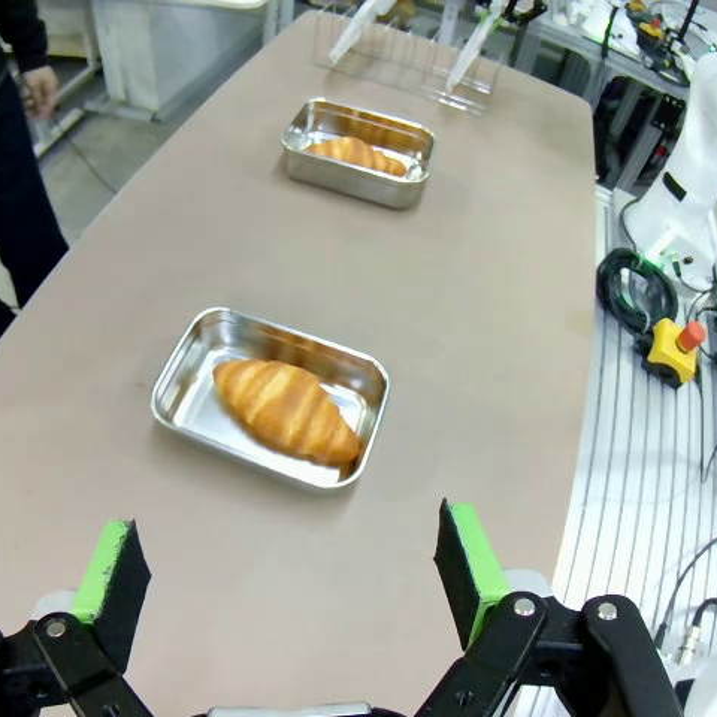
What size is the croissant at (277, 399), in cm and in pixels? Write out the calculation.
True size ≈ 12.4 cm
Edges: (243, 361), (337, 465)
Size in pixels = sqrt((337 - 243)^2 + (465 - 361)^2) = 140 px
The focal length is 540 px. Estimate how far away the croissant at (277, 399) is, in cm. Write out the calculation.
Depth = focal length * true size / size in pixels = 540 * 12.4 / 140 = 47.8 cm
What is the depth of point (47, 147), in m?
2.020
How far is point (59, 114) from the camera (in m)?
2.164
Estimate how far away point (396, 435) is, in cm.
49.3
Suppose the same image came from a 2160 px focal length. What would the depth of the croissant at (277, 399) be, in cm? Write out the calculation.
Depth = focal length * true size / size in pixels = 2160 * 12.4 / 140 = 191.3 cm
